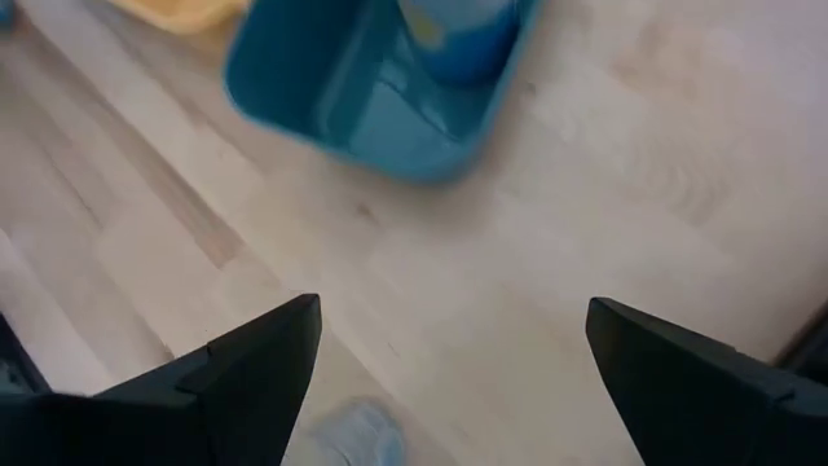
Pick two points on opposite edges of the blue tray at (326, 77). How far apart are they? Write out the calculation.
Actual size ≈ 14.5 cm
Edge pixels: (228, 91), (505, 91)
Size in pixels = 505 - 228 = 277 px
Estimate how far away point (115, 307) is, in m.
0.310
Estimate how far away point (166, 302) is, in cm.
30.0
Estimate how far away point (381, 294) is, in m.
0.265
